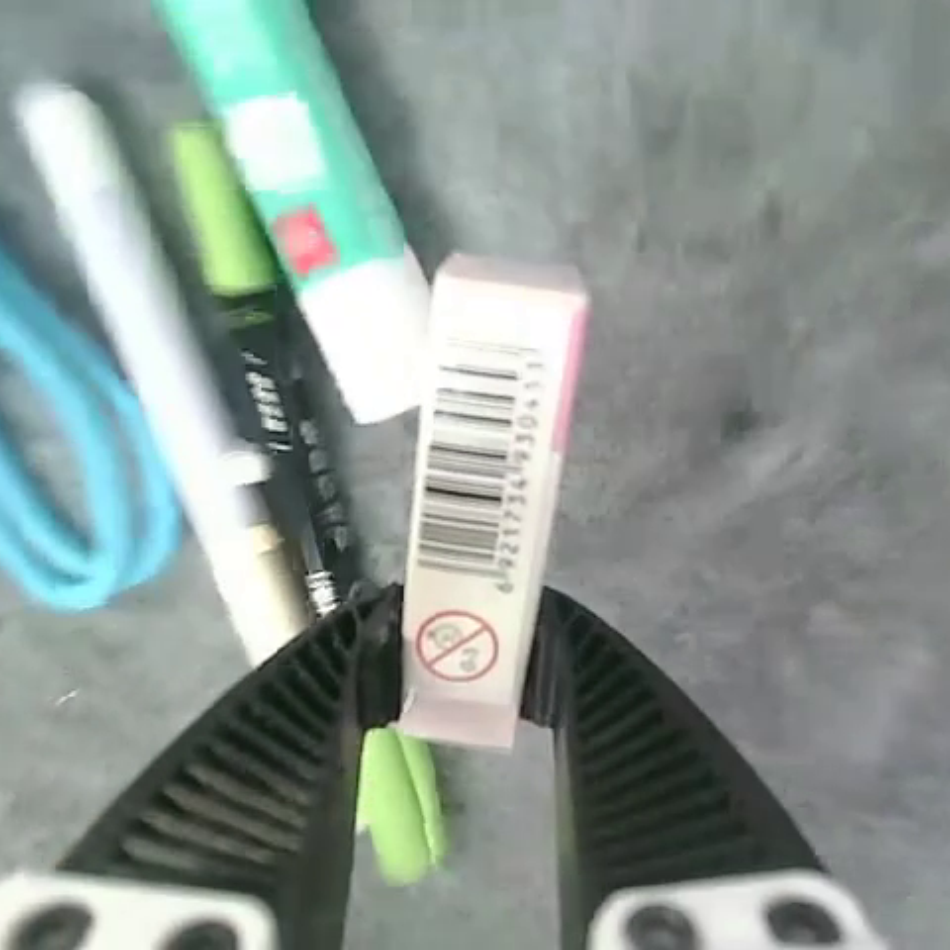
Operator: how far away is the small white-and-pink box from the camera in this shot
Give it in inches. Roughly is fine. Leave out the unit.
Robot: 4
